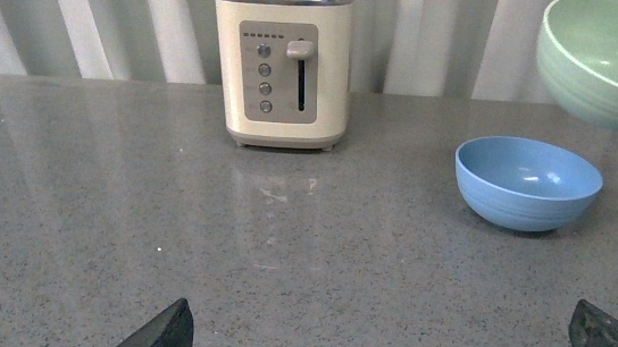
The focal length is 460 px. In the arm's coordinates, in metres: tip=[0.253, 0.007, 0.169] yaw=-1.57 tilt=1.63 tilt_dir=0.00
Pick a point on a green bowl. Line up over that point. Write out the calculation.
Green bowl: at (601, 43)
Where the gripper would land: below the picture
Error right in the picture ≈ 0.236 m
Error up in the picture ≈ 0.355 m
Picture right, in the arm's axes = (cos(yaw), sin(yaw)) = (cos(-1.57), sin(-1.57)) = (0.001, -1.000)
Picture up, in the arm's axes = (-sin(yaw), cos(yaw)) = (1.000, 0.001)
Move = error right × picture right + error up × picture up = 0.236 × (0.001, -1.000) + 0.355 × (1.000, 0.001) = (0.355, -0.236) m
Goal = tip + move = (0.253, 0.007) + (0.355, -0.236) = (0.608, -0.229) m
Distance to move = √(0.355² + (-0.236)²) = 0.426 m
Lined up before the move (within 0.02 m)? 0.426 ≥ 0.02, so no
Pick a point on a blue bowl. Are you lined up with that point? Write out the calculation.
Blue bowl: at (528, 185)
Where the gripper would land: below the picture
Error right in the picture ≈ 0.201 m
Error up in the picture ≈ 0.359 m
Picture right, in the arm's axes = (cos(yaw), sin(yaw)) = (cos(-1.57), sin(-1.57)) = (0.001, -1.000)
Picture up, in the arm's axes = (-sin(yaw), cos(yaw)) = (1.000, 0.001)
Move = error right × picture right + error up × picture up = 0.201 × (0.001, -1.000) + 0.359 × (1.000, 0.001) = (0.359, -0.201) m
Goal = tip + move = (0.253, 0.007) + (0.359, -0.201) = (0.612, -0.194) m
Distance to move = √(0.359² + (-0.201)²) = 0.411 m
Lined up (within 0.02 m)? 0.411 ≥ 0.02, so no
